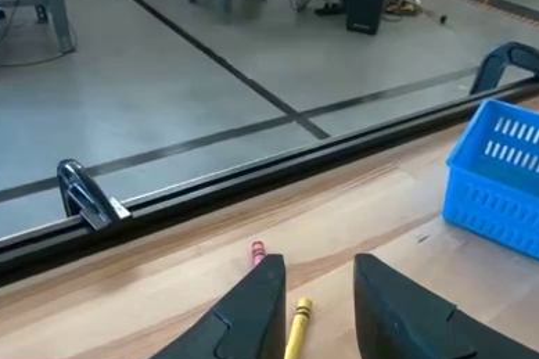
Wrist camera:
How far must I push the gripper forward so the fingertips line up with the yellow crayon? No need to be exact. approximately 15cm
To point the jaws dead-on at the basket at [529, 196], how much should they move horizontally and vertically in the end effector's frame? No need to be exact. right by 16cm, then down by 5cm
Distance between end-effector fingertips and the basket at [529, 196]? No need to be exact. approximately 26cm
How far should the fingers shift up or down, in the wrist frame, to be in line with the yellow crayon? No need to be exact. down by 10cm
